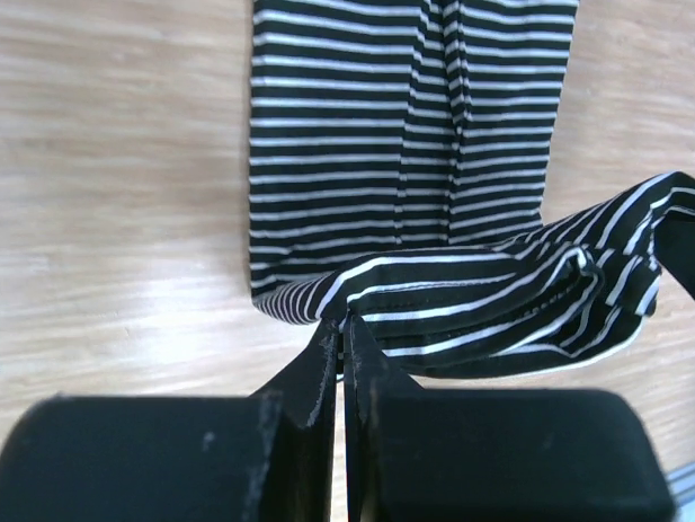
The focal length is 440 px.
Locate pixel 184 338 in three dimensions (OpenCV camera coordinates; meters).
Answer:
(-0.089, 0.043, 0.242)

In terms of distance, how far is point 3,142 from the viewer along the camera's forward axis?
0.616ft

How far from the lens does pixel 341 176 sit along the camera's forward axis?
0.250m

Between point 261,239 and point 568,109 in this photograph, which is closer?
point 261,239

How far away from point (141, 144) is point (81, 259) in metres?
0.062

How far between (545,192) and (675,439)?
0.321m

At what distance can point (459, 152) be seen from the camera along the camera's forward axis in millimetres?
275

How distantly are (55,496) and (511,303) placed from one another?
0.159 meters

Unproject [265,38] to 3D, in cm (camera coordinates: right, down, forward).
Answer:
(-4.0, -10.8, 21.5)

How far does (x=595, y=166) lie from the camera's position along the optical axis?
1.106 feet

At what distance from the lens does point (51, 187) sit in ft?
0.652

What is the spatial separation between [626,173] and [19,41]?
40.1 centimetres

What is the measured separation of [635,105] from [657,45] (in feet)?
0.146

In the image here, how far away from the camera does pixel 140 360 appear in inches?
9.26

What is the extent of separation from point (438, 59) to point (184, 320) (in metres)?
0.206

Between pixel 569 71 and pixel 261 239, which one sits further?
pixel 569 71

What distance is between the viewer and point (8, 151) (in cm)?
18.9

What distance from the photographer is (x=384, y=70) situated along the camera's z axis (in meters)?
0.243

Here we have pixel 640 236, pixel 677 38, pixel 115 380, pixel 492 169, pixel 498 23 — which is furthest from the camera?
pixel 677 38

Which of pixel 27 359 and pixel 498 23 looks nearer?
pixel 27 359

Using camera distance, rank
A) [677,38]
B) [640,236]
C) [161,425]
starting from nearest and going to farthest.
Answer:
[161,425], [640,236], [677,38]

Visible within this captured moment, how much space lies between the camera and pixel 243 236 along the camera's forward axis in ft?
0.788

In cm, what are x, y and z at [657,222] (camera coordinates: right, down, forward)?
(13.6, -1.7, 19.1)
